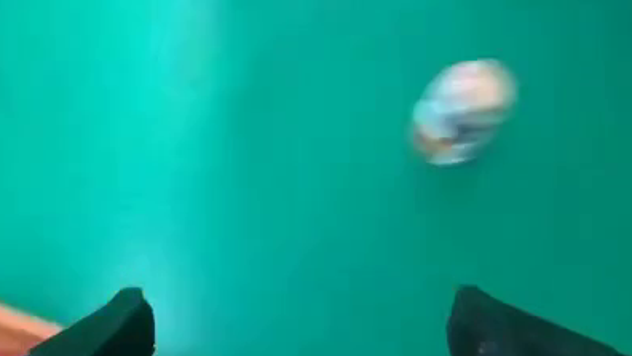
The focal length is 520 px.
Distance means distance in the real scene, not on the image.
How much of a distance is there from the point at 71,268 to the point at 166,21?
179mm

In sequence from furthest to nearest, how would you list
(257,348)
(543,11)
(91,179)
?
(543,11) → (91,179) → (257,348)

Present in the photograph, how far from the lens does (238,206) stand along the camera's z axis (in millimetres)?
300

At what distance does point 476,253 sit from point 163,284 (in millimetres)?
176

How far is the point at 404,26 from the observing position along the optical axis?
366mm

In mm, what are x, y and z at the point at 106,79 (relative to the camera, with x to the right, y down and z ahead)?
(-137, -65, 329)

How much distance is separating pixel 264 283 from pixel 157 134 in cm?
11.5

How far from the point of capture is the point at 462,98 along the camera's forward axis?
28.5 centimetres

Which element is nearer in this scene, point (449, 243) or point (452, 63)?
point (449, 243)

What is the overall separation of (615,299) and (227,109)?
246mm

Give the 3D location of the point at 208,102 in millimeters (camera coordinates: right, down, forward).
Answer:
(-69, -47, 328)

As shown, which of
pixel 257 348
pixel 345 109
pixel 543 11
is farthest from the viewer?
pixel 543 11

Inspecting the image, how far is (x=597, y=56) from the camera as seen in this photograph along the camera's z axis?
37.3 cm

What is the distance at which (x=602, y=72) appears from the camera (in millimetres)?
367

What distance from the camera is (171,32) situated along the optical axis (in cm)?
34.9

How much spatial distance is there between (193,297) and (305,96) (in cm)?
14.4

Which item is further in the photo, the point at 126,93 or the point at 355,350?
the point at 126,93

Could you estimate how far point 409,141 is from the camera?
329mm

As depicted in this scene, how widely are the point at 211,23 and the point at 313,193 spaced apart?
14.2cm

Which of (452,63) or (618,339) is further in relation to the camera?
(452,63)

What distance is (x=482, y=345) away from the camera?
0.305 ft

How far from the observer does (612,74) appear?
368mm

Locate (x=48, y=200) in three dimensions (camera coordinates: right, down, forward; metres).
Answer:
(-0.159, 0.013, 0.290)
